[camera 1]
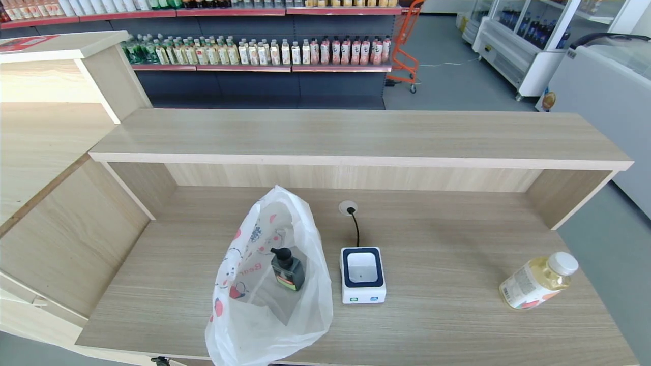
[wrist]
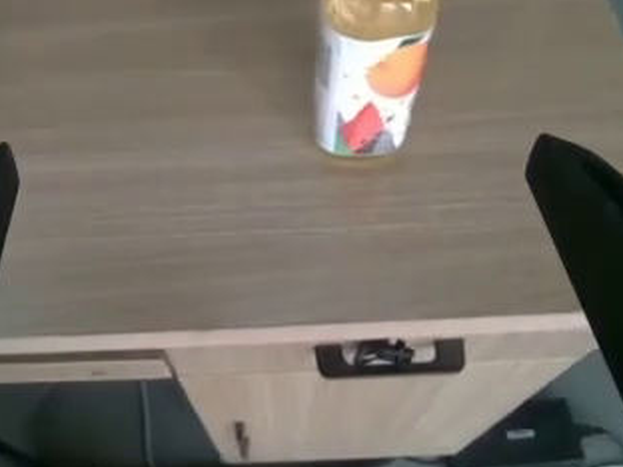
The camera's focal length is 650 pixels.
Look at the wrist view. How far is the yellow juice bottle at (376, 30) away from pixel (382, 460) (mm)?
~870 mm
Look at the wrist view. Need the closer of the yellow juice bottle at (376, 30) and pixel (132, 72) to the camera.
The yellow juice bottle at (376, 30) is nearer the lens.
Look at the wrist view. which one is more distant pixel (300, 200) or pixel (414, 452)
That's pixel (414, 452).
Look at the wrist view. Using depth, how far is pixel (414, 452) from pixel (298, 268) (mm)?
Just about 605 mm.
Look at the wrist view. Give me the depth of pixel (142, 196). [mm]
I'd say 440 mm.
